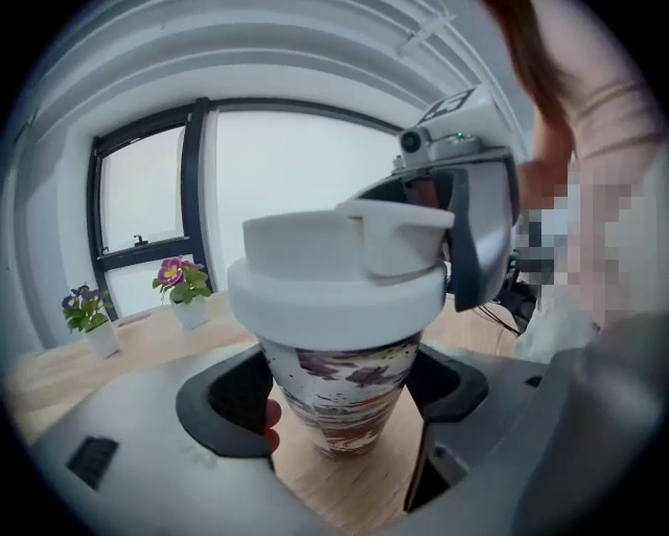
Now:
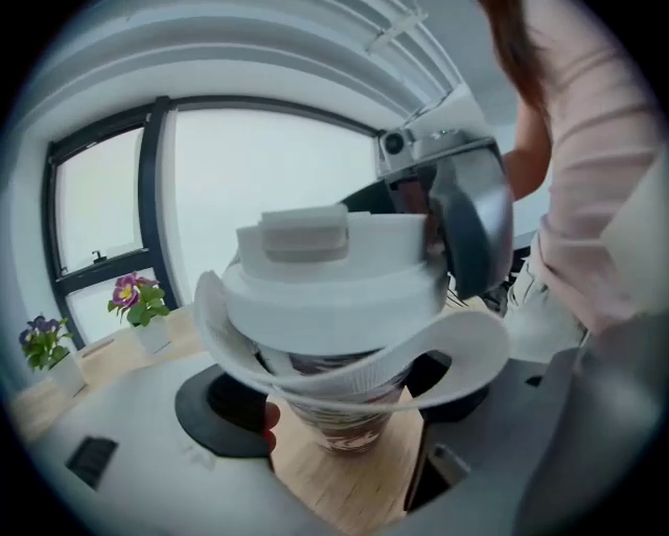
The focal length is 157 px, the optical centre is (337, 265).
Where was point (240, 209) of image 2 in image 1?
[278, 207]
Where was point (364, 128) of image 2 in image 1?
[396, 130]
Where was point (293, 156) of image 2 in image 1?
[329, 158]
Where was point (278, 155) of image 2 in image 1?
[315, 157]
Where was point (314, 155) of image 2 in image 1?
[350, 157]
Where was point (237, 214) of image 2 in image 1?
[275, 211]
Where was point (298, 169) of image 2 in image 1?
[334, 170]
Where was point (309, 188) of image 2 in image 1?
[345, 190]
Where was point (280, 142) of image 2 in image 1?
[317, 145]
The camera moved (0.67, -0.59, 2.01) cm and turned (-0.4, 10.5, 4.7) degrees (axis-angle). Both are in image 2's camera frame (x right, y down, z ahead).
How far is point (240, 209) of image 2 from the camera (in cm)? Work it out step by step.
In image 1: (278, 207)
Lens distortion: too large to triangulate
Estimated depth ≈ 80.9 cm
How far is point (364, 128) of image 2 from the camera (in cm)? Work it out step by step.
In image 1: (396, 130)
Lens distortion: too large to triangulate
Estimated depth ≈ 106.6 cm
